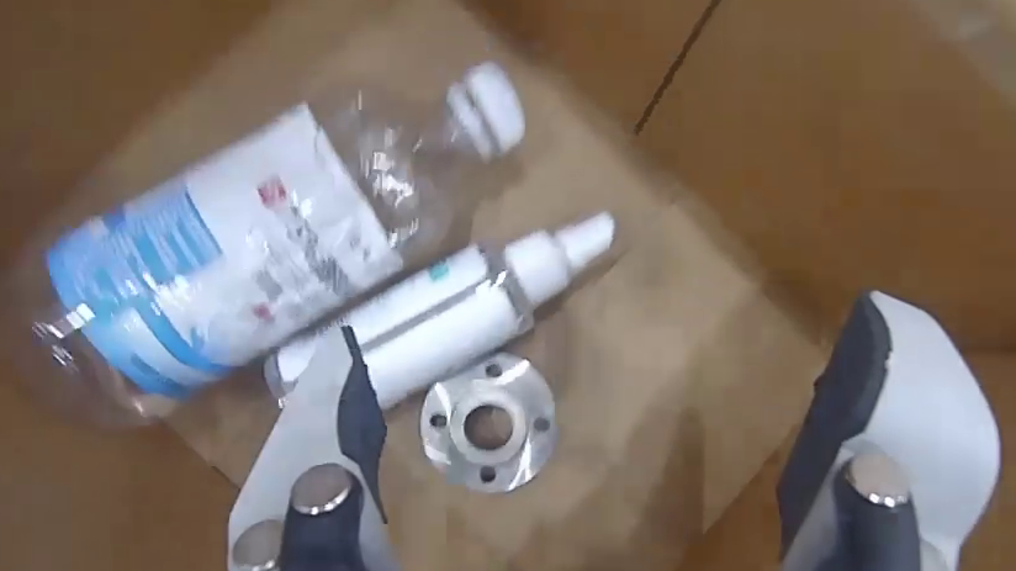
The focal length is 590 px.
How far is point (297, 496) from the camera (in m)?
0.09
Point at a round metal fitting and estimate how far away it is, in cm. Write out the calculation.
Position in the image: (490, 426)
Edges: (429, 458), (552, 399)
Size in the image = √((552 − 429)² + (458 − 399)²) = 136 px
Physical size ≈ 5.5 cm
Depth = focal length × physical size / size in the image = 590 × 5.5 / 136 = 23.9 cm
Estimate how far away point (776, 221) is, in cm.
22.9
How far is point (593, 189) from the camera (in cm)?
25.9
